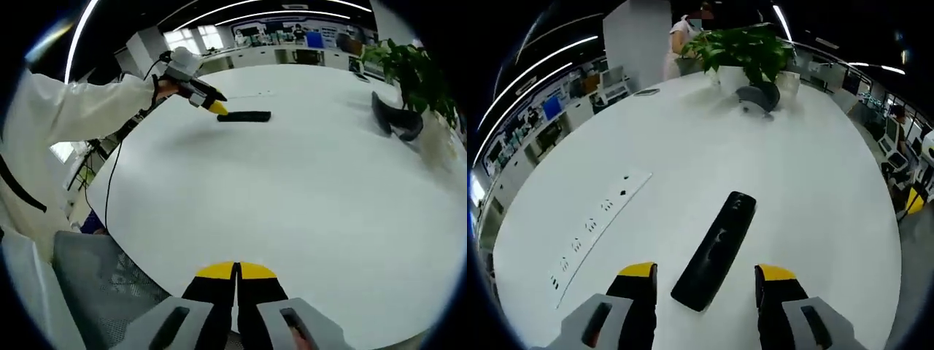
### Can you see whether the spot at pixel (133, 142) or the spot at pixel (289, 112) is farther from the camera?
the spot at pixel (133, 142)

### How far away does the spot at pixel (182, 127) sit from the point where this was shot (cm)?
46.3 centimeters

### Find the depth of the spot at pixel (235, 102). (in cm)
46.9 centimeters

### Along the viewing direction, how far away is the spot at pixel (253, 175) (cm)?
26.4 centimeters

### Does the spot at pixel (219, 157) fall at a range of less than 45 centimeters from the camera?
yes

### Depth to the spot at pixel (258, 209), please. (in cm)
22.4 centimeters

